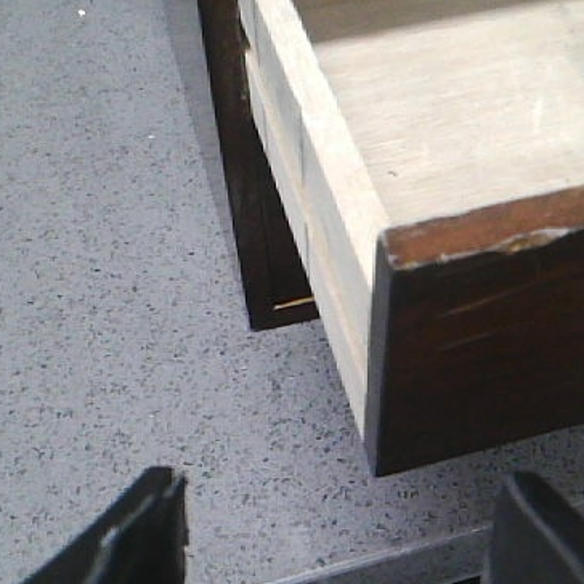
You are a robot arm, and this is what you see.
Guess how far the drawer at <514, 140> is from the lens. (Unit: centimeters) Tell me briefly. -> The depth is 26.7 cm.
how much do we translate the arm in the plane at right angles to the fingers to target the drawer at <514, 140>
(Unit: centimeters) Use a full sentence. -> Move 6.1 cm to the right and 2.9 cm up to align with the drawer at <514, 140>.
